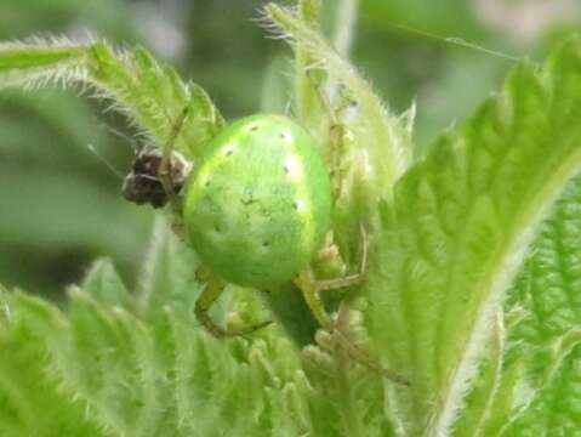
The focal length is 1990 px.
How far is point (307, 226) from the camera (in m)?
0.071
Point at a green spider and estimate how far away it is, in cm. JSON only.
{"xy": [252, 214], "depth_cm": 7.4}
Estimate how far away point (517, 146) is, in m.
0.066
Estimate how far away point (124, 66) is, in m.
0.071
